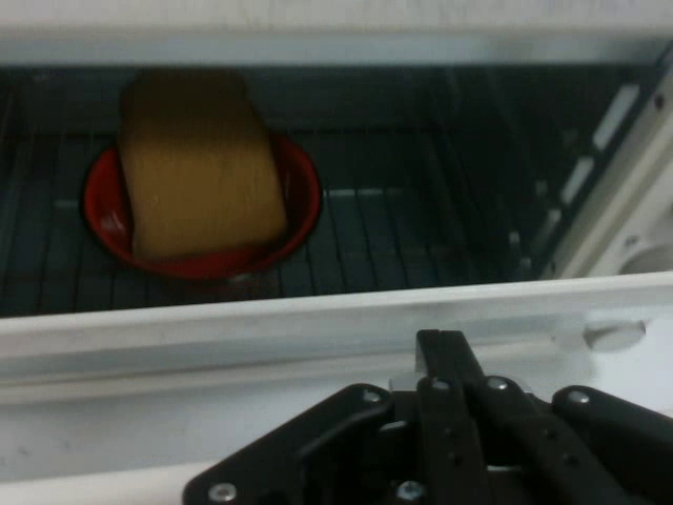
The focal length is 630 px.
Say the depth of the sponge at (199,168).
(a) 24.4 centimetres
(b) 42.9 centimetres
b
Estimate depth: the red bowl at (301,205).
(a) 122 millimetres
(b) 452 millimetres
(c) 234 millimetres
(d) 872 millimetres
b
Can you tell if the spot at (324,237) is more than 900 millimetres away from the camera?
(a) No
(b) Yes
a
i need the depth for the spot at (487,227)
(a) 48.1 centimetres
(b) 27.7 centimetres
a
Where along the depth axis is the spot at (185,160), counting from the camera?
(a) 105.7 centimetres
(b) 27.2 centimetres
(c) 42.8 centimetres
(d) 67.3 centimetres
c
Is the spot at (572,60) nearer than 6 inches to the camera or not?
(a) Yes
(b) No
b
